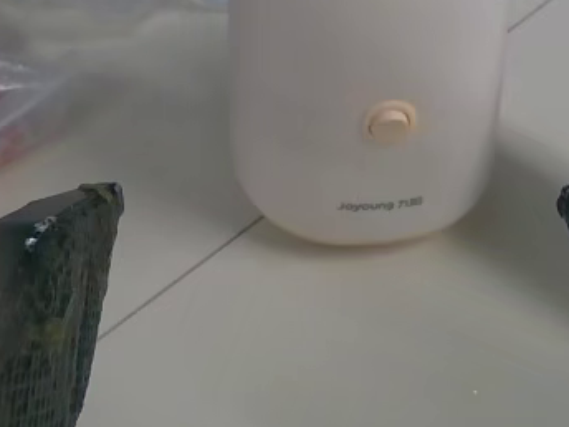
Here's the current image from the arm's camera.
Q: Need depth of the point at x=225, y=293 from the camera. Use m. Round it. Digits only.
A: 0.31
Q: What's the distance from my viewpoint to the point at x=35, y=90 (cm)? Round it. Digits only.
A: 40
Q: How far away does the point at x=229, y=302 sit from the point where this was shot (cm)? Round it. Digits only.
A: 31
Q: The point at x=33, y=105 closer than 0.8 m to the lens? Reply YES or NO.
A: YES
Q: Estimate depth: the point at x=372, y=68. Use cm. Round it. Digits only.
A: 25
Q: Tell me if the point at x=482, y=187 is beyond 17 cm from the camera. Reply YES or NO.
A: YES
